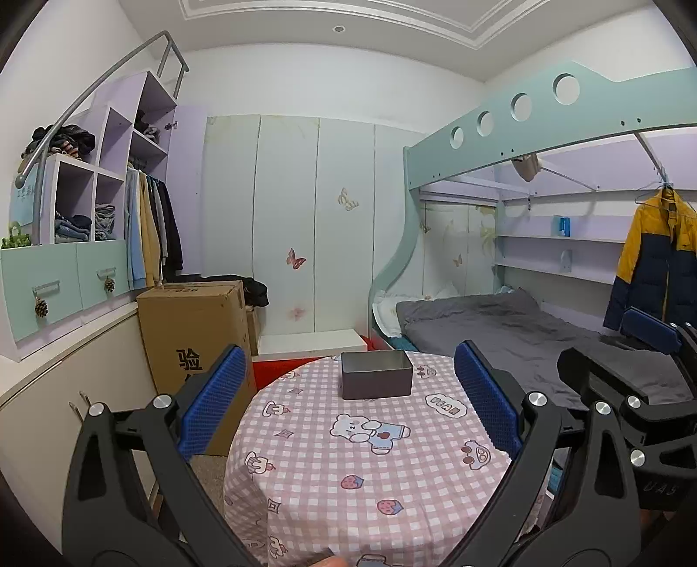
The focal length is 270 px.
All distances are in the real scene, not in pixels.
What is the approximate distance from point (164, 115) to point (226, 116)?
44.4 centimetres

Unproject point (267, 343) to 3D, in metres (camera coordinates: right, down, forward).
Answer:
(-0.505, 0.449, 1.542)

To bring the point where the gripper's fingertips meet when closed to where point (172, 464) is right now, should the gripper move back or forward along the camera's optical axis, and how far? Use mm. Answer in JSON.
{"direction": "back", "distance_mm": 88}

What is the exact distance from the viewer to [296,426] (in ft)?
1.323

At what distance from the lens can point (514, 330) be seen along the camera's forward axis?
126.3 cm

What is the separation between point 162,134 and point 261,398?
1713 millimetres

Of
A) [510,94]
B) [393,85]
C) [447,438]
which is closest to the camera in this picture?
[447,438]

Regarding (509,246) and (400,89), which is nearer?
(400,89)

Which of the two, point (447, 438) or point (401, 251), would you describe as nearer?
point (447, 438)

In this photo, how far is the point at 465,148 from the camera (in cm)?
112.4

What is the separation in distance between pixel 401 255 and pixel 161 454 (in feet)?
6.019

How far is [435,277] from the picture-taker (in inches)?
76.16

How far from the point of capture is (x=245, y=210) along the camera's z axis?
1565 mm

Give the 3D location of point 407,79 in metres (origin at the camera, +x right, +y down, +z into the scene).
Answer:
(0.457, -1.540, 1.763)

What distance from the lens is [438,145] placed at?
1353 mm

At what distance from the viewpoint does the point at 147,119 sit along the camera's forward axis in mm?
1197

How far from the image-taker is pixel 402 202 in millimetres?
1814

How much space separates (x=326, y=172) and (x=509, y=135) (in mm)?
1148

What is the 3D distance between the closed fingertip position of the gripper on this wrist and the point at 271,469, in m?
0.319

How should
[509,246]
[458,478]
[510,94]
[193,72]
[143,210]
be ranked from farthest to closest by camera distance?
1. [509,246]
2. [193,72]
3. [143,210]
4. [510,94]
5. [458,478]

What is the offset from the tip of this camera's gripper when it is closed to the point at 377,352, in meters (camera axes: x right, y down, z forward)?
(0.061, 0.151, 0.451)

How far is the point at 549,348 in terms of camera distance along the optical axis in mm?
968

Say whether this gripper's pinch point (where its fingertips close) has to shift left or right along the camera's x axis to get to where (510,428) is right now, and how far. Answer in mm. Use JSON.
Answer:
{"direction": "right", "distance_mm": 49}

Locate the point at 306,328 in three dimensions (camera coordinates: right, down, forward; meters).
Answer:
(-0.297, 0.395, 1.745)

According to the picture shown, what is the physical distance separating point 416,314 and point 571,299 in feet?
3.602

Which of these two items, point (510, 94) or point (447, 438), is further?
point (510, 94)

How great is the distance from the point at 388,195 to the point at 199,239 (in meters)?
1.263
